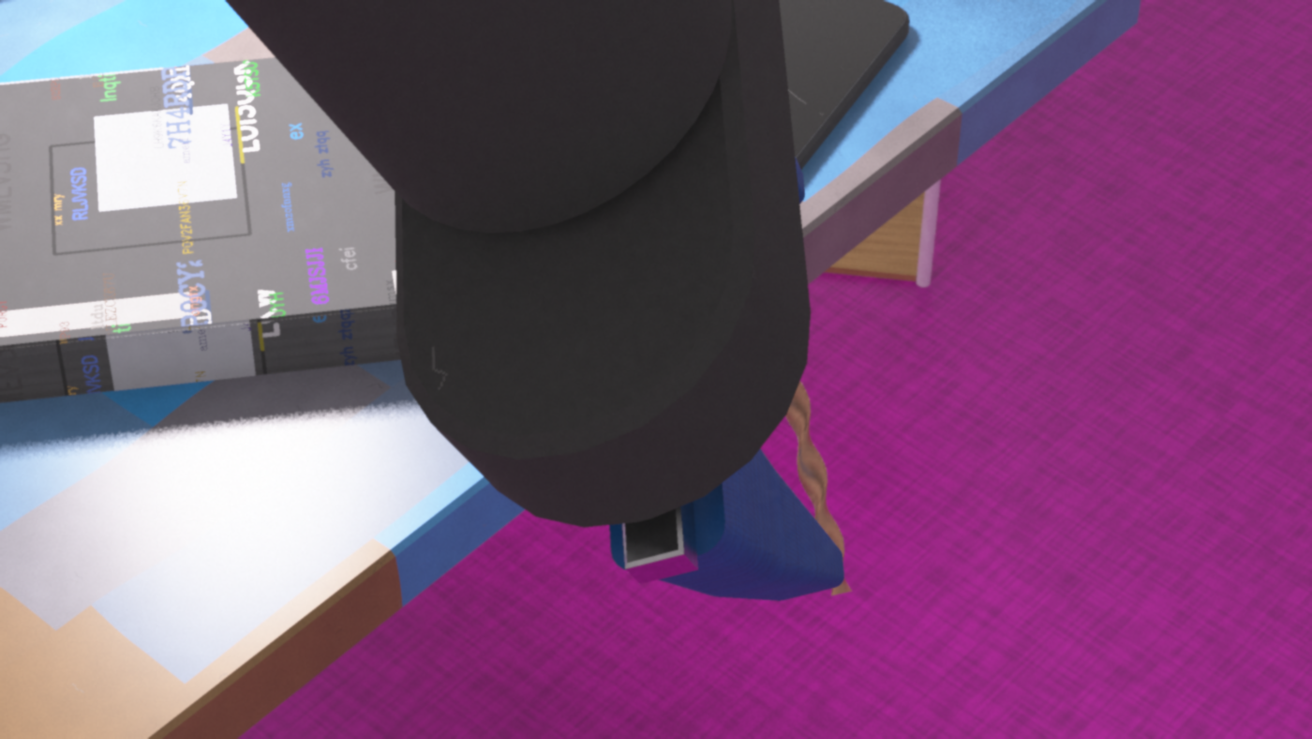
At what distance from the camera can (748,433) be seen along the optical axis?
1.299 feet

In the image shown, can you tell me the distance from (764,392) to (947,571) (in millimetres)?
1847

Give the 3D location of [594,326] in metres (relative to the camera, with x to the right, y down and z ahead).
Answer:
(-0.008, -0.006, 0.391)

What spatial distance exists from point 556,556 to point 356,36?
187.8 centimetres

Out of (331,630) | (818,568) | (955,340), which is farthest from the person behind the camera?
(955,340)

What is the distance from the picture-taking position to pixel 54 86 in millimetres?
1090

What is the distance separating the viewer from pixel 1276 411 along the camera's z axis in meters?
2.348

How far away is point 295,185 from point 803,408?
1.940ft

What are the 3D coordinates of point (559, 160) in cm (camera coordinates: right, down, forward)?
(-1.2, -2.7, 38.7)

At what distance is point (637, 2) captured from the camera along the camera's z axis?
0.379 m

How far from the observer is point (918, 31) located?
3.805 ft

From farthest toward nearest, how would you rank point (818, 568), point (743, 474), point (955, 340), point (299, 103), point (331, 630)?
point (955, 340) > point (299, 103) > point (331, 630) > point (818, 568) > point (743, 474)

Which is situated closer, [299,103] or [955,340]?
[299,103]

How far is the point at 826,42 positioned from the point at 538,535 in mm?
1144

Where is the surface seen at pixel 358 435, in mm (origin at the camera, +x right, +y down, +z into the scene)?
(-99, 22, 1001)

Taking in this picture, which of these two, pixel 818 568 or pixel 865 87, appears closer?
pixel 818 568

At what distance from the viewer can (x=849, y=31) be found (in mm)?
1146

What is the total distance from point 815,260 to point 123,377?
255 mm

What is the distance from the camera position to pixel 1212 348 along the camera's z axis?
239.8cm

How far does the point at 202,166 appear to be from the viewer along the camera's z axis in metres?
1.059

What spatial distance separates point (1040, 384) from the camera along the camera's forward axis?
93.17 inches

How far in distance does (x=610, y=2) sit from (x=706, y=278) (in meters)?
0.038
